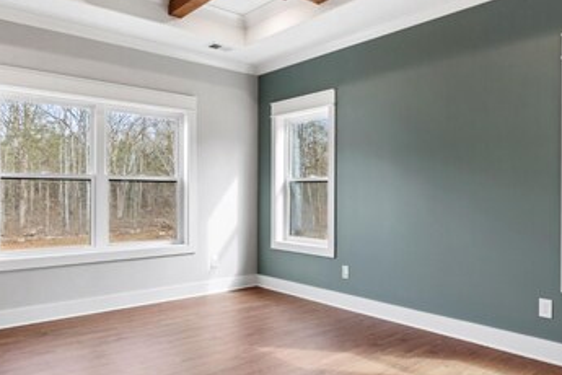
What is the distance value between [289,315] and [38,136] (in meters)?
2.84

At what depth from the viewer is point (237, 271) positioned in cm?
580

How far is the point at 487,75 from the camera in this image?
11.8ft

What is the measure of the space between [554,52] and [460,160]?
3.35ft

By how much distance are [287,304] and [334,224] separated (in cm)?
97

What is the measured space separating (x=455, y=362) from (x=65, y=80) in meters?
4.07

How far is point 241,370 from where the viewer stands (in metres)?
3.17

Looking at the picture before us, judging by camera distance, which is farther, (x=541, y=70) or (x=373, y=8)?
(x=373, y=8)

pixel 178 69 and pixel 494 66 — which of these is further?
pixel 178 69

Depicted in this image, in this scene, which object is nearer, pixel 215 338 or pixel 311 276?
pixel 215 338

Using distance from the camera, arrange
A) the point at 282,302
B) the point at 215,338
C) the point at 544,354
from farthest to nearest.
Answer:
the point at 282,302
the point at 215,338
the point at 544,354

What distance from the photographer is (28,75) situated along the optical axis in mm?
4367

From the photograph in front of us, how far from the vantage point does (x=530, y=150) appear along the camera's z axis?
10.9ft

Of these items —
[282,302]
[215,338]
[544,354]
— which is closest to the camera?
[544,354]

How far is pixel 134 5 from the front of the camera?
174 inches

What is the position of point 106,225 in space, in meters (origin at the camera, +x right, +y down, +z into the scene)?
(-1.71, 0.38, 4.88)

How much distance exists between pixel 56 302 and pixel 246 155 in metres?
2.58

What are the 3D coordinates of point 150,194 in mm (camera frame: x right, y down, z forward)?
(-1370, 80, 5221)

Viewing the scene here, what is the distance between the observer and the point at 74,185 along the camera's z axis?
4.74 m

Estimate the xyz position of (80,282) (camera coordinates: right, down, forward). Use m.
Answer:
(-1.87, 0.90, 4.65)

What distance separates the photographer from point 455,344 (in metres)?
3.60

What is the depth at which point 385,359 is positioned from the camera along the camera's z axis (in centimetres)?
332

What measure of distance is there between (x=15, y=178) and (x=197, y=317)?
6.65 ft
